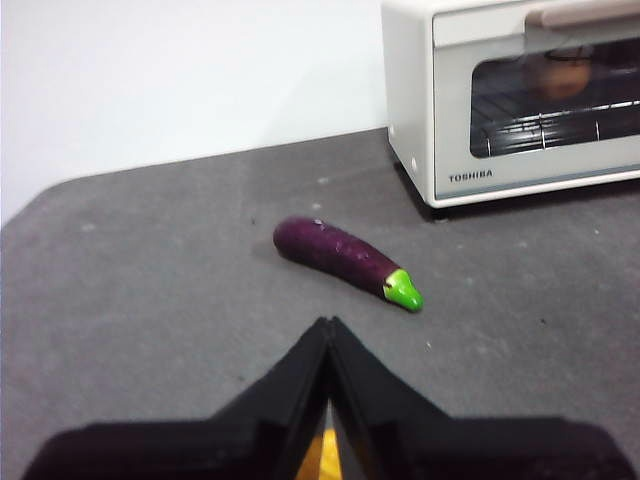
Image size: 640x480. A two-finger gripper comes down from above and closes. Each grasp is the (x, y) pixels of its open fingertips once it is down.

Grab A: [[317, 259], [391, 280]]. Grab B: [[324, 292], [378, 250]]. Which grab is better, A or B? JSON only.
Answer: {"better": "B", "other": "too_narrow"}

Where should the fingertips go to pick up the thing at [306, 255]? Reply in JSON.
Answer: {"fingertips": [[312, 285], [389, 254]]}

